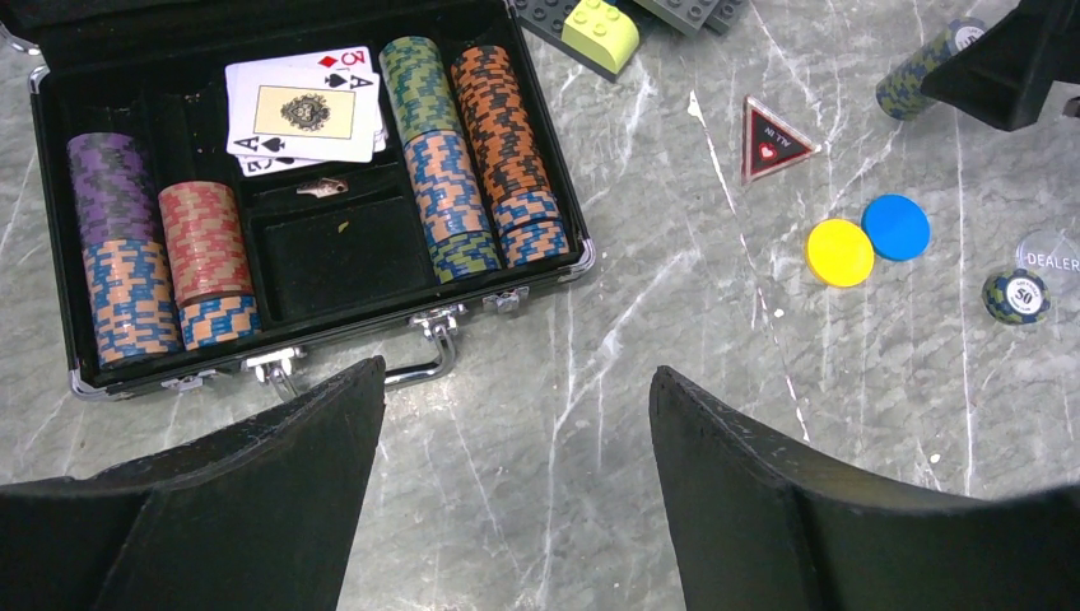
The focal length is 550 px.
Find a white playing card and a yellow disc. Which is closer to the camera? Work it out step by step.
White playing card: at (302, 108), depth ≈ 34.6 cm
Yellow disc: at (838, 242), depth ≈ 39.0 cm
Compare the depths: 34.6 < 39.0
Closer: white playing card
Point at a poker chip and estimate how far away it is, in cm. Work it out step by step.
Pixel: (1014, 292)
Edges: (986, 305), (1047, 290)
Size in pixels = √((1047 − 986)² + (305 − 290)²) = 63 px
Real size ≈ 4.3 cm
Depth = focal length × real size / size in pixels = 550 × 4.3 / 63 = 37.5 cm
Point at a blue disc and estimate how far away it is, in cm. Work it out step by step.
Pixel: (894, 217)
Edges: (880, 198), (913, 257)
Size in pixels = √((913 − 880)² + (257 − 198)²) = 68 px
Real size ≈ 4.9 cm
Depth = focal length × real size / size in pixels = 550 × 4.9 / 68 = 39.6 cm
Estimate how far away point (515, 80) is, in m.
0.350
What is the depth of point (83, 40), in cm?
32.5
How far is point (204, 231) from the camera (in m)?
0.307
